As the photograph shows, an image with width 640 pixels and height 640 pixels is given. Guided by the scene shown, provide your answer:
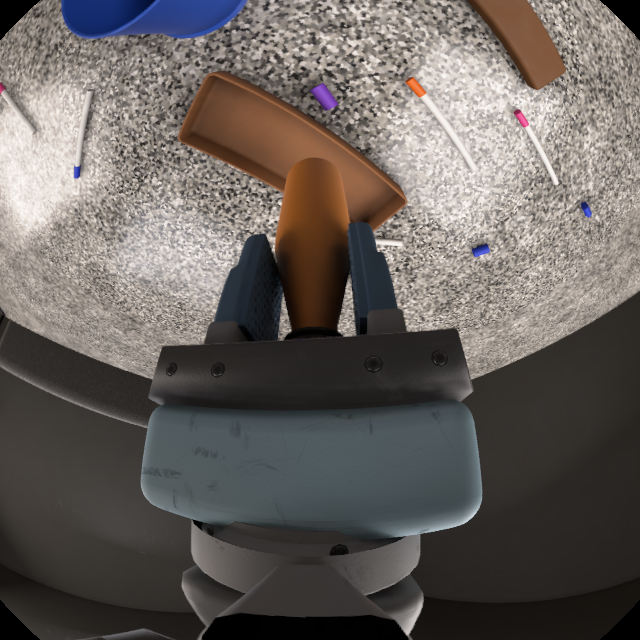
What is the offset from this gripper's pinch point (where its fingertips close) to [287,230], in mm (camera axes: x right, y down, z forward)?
(-12, -12, -6)

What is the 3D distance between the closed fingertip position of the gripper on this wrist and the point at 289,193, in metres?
0.051

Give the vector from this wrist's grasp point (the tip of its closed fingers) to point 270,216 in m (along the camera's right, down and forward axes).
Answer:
(-0.064, -0.110, 0.201)

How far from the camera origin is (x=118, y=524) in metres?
1.034

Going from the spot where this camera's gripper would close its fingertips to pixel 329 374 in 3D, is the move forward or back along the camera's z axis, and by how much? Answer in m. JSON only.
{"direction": "back", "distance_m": 0.064}

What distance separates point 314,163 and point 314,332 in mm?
131

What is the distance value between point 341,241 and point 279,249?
1.23 inches

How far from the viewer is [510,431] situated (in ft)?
4.992

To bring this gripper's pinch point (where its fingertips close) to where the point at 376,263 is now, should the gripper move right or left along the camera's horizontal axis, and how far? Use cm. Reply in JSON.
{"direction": "right", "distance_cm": 2.5}

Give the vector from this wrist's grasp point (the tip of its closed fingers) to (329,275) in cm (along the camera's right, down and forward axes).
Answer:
(0.8, 1.3, -1.7)

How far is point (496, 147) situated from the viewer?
215 millimetres

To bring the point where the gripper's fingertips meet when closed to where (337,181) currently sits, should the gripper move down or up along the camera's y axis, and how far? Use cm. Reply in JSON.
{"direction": "up", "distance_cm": 6.1}

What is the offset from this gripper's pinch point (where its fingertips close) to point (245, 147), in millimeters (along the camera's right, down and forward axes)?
(-81, -164, 110)

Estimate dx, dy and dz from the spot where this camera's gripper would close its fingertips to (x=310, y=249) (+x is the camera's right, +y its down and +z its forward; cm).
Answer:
(0.0, 0.0, -1.5)

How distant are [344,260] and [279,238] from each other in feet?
0.117

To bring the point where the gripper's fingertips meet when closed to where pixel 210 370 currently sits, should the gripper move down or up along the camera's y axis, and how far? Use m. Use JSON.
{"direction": "down", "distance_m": 0.047}

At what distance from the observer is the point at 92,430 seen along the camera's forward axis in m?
1.268

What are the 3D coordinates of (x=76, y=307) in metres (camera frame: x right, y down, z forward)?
(-0.691, -0.035, 0.493)

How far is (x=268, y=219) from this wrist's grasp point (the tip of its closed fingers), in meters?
0.241

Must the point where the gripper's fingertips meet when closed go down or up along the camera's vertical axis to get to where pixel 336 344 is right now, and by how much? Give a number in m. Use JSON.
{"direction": "down", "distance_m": 0.039}
